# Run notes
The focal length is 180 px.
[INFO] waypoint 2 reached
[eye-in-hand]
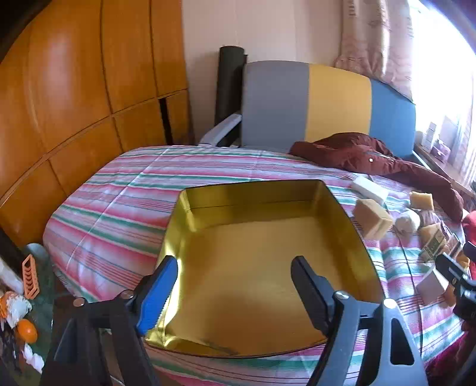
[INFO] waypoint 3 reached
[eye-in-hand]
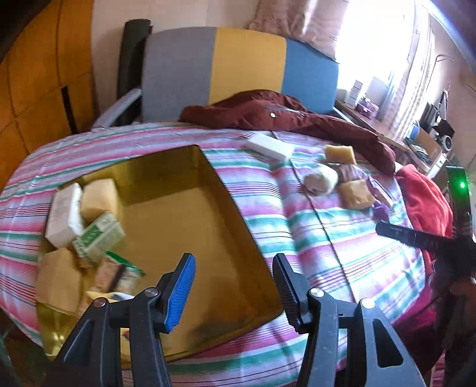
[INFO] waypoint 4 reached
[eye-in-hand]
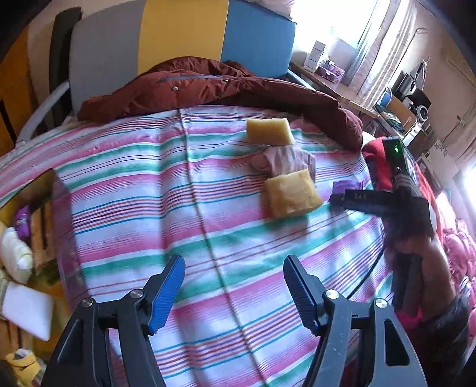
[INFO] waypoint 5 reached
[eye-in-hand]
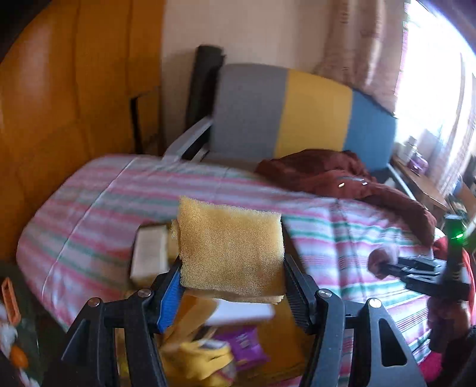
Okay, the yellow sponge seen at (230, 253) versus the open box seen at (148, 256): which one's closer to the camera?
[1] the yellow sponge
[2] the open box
1
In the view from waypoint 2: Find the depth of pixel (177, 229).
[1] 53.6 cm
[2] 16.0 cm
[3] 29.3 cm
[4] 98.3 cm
3
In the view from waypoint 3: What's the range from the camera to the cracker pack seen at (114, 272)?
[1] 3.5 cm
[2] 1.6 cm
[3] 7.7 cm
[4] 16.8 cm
4
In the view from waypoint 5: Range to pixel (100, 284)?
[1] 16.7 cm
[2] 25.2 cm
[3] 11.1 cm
2
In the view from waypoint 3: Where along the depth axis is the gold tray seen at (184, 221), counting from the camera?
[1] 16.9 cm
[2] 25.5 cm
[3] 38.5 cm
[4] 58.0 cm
2
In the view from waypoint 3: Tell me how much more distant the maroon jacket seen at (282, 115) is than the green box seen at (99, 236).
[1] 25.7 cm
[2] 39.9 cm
1
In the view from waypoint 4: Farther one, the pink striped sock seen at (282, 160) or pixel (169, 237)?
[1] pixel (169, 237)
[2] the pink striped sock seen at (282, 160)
2
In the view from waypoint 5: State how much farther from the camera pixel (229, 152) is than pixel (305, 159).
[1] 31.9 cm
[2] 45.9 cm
2
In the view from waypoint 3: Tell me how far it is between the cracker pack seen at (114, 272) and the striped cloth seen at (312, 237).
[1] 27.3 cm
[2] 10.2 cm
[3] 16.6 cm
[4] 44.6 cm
1
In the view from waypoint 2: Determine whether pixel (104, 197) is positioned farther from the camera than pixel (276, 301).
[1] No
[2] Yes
2
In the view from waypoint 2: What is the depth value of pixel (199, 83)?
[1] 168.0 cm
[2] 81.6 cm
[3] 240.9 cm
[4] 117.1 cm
4
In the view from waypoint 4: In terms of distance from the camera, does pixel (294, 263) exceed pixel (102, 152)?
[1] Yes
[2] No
2
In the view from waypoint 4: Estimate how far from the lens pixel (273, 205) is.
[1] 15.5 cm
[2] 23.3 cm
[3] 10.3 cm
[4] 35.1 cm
2
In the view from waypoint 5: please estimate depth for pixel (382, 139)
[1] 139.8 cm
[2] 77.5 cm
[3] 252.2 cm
2
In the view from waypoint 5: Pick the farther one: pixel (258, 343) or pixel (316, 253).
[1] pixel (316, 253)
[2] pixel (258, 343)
1
